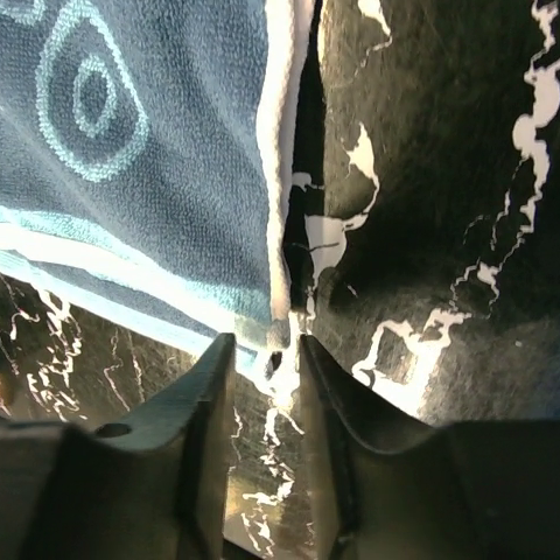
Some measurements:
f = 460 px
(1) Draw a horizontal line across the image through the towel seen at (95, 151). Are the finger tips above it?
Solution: No.
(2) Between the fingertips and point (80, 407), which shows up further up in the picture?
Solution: The fingertips.
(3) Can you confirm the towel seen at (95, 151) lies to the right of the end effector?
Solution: No.
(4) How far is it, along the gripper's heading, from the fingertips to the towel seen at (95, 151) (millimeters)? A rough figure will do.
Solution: Approximately 40 mm.
